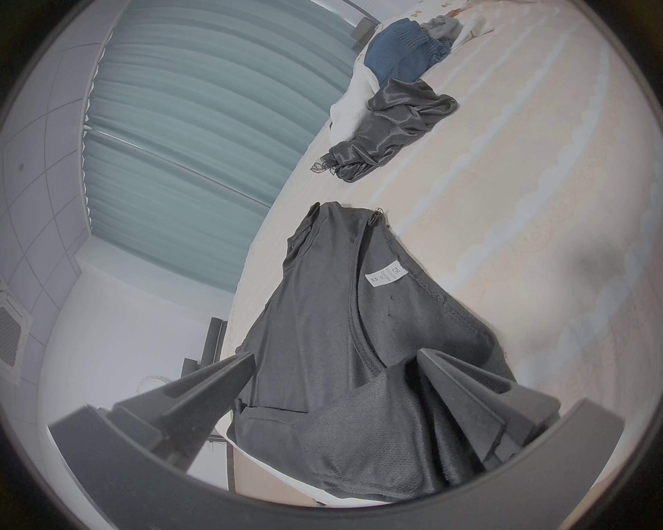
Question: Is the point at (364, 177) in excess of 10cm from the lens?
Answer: yes

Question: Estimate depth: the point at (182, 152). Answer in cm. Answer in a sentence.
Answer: The z-distance from the camera to the point at (182, 152) is 113.5cm.

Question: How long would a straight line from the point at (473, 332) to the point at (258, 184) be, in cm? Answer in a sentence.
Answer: Taking depth into account, the point at (473, 332) and the point at (258, 184) are 178.4cm apart.

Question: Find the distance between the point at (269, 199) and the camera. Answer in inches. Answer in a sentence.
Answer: The depth of the point at (269, 199) is 63.7in.

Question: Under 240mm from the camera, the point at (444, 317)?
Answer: yes

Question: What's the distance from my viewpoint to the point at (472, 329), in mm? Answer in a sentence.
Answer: The range from the camera to the point at (472, 329) is 87mm.

